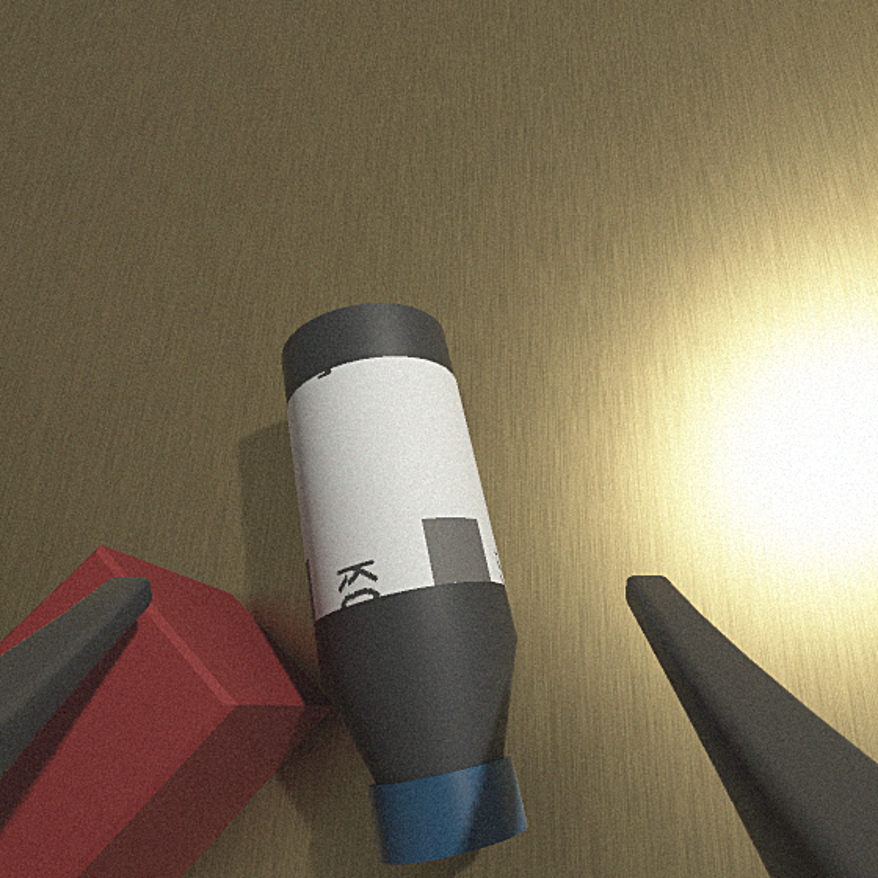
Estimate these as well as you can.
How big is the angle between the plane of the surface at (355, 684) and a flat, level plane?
39°
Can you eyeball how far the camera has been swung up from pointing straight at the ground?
23°
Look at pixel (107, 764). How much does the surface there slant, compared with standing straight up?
90°
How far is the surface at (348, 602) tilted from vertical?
64°
